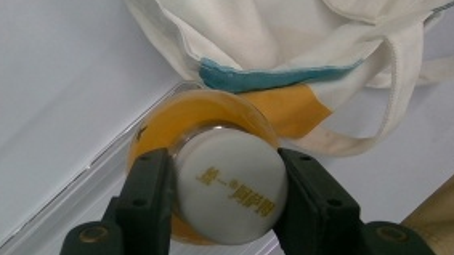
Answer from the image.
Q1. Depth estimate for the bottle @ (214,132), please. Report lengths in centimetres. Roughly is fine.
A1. 9 cm

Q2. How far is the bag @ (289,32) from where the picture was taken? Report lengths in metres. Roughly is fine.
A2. 0.28 m

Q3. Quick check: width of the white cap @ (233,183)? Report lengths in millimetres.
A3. 29 mm

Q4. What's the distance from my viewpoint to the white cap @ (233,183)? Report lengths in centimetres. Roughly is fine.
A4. 9 cm

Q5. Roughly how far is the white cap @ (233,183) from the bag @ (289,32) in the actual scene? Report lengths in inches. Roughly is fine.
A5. 9 in

